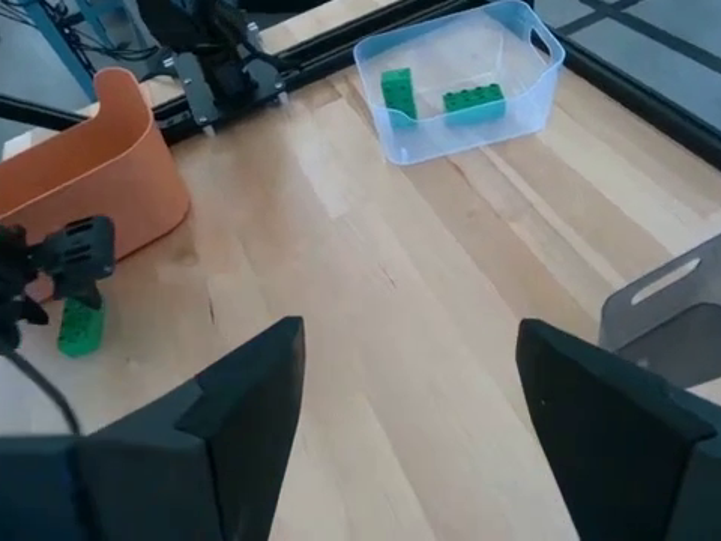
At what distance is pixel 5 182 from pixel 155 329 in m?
0.269

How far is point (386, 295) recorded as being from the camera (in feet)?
1.427

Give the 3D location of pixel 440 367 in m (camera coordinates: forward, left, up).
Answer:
(0.385, -0.064, -0.077)

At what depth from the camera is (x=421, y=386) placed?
37.9 centimetres

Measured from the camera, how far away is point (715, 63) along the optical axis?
171.1cm

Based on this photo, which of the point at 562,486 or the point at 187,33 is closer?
the point at 562,486

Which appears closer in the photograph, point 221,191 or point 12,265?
point 12,265

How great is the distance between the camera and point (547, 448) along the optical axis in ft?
0.309

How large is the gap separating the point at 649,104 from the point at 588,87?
2.98 inches

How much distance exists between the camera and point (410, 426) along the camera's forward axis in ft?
1.188

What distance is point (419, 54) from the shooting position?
2.000 feet

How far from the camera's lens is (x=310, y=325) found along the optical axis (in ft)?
1.417

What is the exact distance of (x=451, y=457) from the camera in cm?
34.4

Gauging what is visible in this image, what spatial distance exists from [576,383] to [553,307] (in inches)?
13.25

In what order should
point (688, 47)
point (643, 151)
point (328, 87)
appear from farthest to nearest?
point (688, 47), point (328, 87), point (643, 151)

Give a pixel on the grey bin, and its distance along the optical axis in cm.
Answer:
(715, 322), 36.1 cm

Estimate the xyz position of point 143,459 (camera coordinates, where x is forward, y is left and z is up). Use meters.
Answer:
(0.049, 0.022, -0.019)

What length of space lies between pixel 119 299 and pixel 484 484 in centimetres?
38.5
